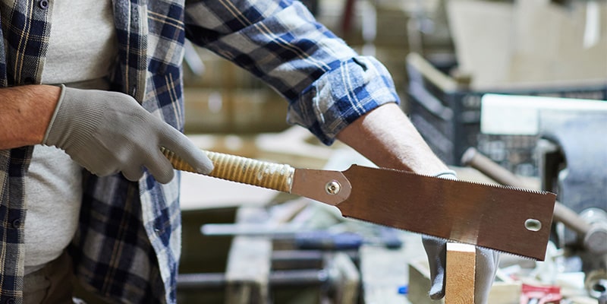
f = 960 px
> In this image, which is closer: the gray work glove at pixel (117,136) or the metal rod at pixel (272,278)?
gray work glove
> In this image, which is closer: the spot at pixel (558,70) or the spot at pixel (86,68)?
spot at pixel (86,68)
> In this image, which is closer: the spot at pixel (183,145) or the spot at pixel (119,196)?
spot at pixel (183,145)
